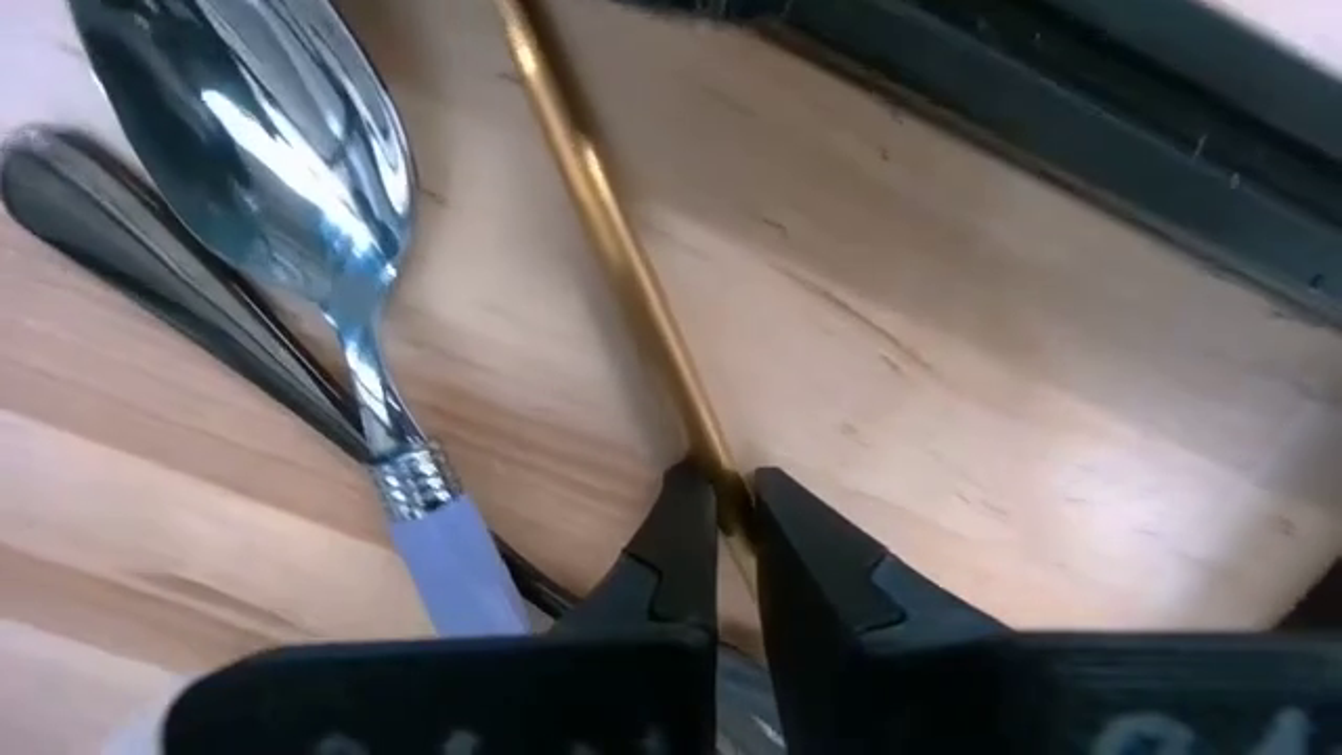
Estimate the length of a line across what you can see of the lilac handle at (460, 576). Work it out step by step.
True size ≈ 1.4 cm
Opposite edges: (421, 595), (499, 559)
Size in pixels = √((499 - 421)² + (595 - 559)²) = 86 px
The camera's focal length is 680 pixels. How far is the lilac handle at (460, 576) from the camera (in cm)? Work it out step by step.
Depth = focal length × true size / size in pixels = 680 × 1.4 / 86 = 11.1 cm
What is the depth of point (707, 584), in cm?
6.8
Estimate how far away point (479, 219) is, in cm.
9.4
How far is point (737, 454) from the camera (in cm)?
10.9
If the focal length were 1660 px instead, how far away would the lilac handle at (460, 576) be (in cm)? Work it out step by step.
Depth = focal length × true size / size in pixels = 1660 × 1.4 / 86 = 27.0 cm
